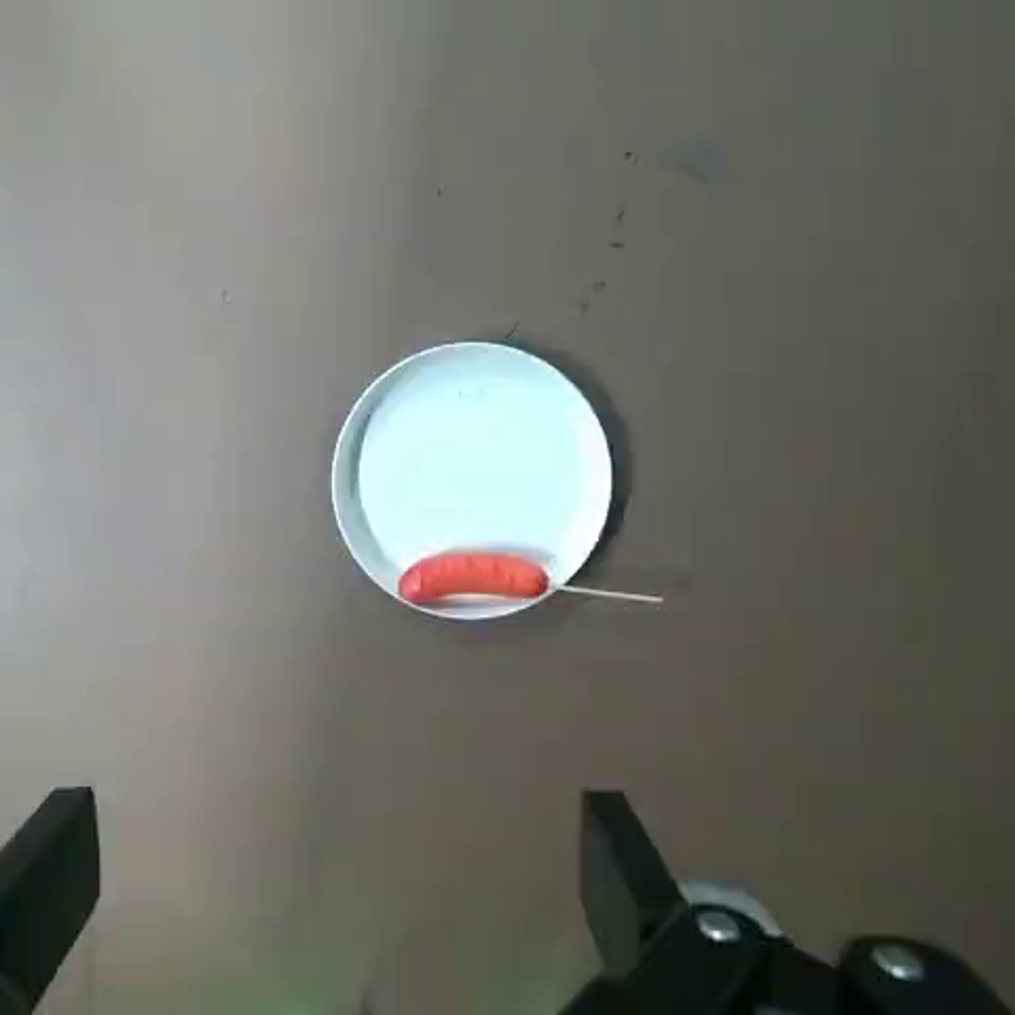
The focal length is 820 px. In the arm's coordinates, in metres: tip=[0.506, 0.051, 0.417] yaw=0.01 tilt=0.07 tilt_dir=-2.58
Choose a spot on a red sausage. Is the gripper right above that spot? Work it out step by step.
Red sausage: pixel (432, 580)
Going straight down, the gripper lands at: (416, 499)
Gap right in the image ≈ 0.010 m
Gap up in the image ≈ -0.051 m
Image right, in the arm's axes = (cos(yaw), sin(yaw)) = (cos(0.01), sin(0.01)) = (1.000, 0.010)
Image up, in the arm's axes = (-sin(yaw), cos(yaw)) = (-0.010, 1.000)
Move = gap right × image right + gap up × image up = 0.010 × (1.000, 0.010) + (-0.051) × (-0.010, 1.000) = (0.011, -0.051) m
Goal = tip + move = (0.506, 0.051) + (0.011, -0.051) = (0.517, 0.000) m
Length of the move = √(0.011² + (-0.051)²) = 0.052 m
Lined up (within 0.02 m)? 0.052 ≥ 0.02, so no
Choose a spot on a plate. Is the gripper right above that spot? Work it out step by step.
Plate: pixel (474, 449)
Going straight down, the gripper lands at: (416, 499)
Gap right in the image ≈ 0.038 m
Gap up in the image ≈ 0.034 m
Image right, in the arm's axes = (cos(yaw), sin(yaw)) = (cos(0.01), sin(0.01)) = (1.000, 0.010)
Image up, in the arm's axes = (-sin(yaw), cos(yaw)) = (-0.010, 1.000)
Move = gap right × image right + gap up × image up = 0.038 × (1.000, 0.010) + 0.034 × (-0.010, 1.000) = (0.038, 0.034) m
Goal = tip + move = (0.506, 0.051) + (0.038, 0.034) = (0.544, 0.085) m
Length of the move = √(0.038² + 0.034²) = 0.051 m
Lined up (within 0.02 m)? 0.051 ≥ 0.02, so no
